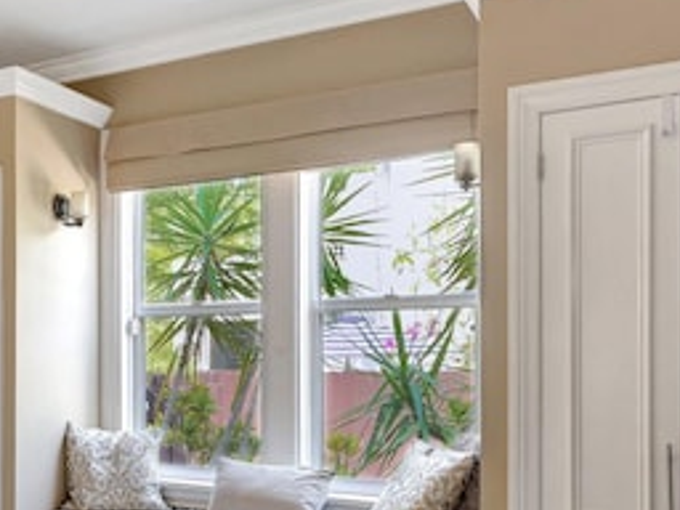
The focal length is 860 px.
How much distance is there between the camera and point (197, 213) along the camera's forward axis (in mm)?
4060

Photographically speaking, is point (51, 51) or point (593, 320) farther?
point (51, 51)

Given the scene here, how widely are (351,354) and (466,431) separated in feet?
1.88

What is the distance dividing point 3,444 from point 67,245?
3.23 feet

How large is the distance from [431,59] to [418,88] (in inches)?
6.0

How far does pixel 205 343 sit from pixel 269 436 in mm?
543

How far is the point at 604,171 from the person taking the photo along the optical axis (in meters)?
2.84

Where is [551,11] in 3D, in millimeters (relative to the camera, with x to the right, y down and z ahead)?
(620, -735, 2954)

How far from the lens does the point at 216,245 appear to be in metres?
4.02

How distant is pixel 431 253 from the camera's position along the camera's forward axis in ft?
12.1

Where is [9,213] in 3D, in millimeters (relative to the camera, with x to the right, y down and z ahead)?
(-1435, -186, 3569)

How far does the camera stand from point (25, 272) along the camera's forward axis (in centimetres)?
359

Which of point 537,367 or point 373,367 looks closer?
point 537,367

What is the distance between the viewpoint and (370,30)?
3.77 m

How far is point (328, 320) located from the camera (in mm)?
3809

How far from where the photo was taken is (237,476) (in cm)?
356

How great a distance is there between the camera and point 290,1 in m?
3.73

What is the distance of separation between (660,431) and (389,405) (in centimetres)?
121

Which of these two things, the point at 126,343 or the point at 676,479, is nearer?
the point at 676,479

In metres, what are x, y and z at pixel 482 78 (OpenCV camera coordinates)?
(0.43, -0.56, 3.01)

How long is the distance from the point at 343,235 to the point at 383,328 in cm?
45
